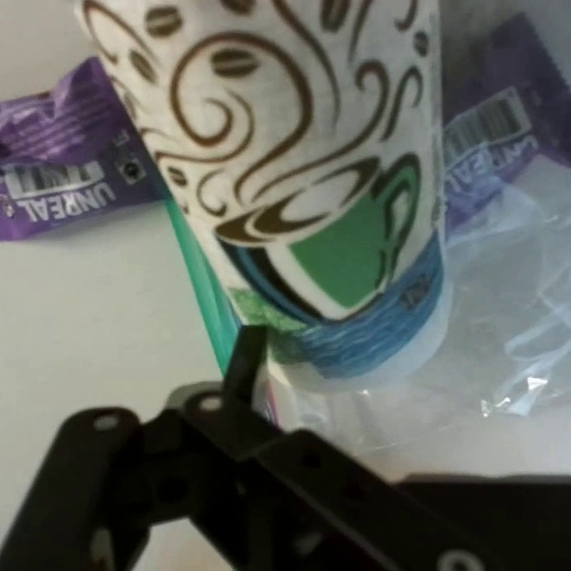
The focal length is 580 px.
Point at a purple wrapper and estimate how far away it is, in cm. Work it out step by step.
Position in the image: (42, 159)
Edge pixels: (17, 99), (55, 227)
Span in the image = √((55 - 17)² + (227 - 99)²) = 134 px
Real span ≈ 4.1 cm
Distance = focal length × real span / span in the image = 580 × 4.1 / 134 = 17.7 cm
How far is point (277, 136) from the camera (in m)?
0.118
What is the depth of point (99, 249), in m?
0.209
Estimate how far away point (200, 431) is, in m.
0.107
